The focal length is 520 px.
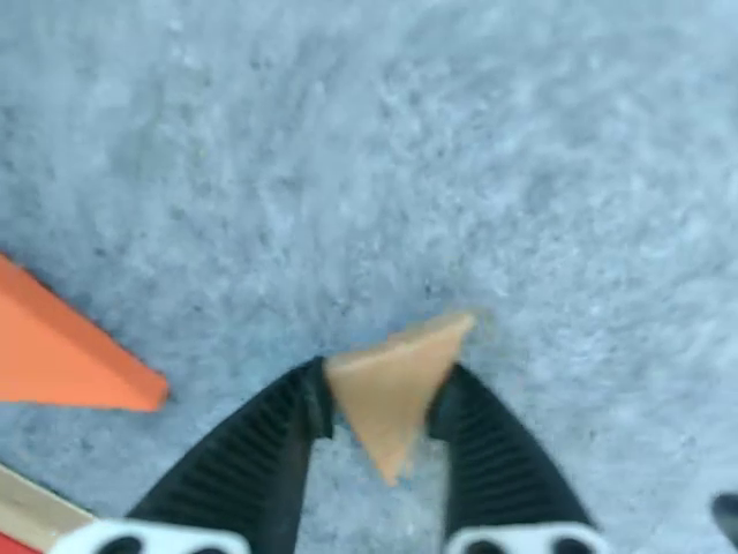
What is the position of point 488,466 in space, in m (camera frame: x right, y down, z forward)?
(0.019, 0.033, 0.090)

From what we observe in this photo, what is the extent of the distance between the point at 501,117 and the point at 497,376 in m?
0.059

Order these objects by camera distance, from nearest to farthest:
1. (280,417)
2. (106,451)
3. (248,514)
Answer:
(248,514)
(280,417)
(106,451)

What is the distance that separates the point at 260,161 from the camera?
0.098 m

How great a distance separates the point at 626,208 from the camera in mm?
102

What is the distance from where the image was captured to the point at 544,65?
91mm

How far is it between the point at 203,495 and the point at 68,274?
0.057 m

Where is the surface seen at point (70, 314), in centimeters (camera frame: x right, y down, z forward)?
(-6.4, 0.8, 10.8)

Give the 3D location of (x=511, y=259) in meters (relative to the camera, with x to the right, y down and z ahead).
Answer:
(0.027, -0.004, 0.107)

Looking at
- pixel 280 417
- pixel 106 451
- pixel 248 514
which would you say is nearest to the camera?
pixel 248 514

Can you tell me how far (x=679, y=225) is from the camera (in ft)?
0.341

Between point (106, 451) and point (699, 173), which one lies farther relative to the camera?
point (106, 451)

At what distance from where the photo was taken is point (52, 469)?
0.431 ft

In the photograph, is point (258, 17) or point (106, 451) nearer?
point (258, 17)

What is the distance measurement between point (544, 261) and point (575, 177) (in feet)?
0.059

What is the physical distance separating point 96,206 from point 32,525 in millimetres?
86

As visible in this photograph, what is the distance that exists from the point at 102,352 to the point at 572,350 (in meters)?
0.102

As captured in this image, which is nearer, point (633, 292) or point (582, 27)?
point (582, 27)

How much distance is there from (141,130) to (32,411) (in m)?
0.075

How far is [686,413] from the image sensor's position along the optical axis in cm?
12.6

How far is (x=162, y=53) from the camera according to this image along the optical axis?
90 millimetres

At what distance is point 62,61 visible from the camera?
9.0 cm

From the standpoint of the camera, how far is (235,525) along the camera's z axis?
0.078m
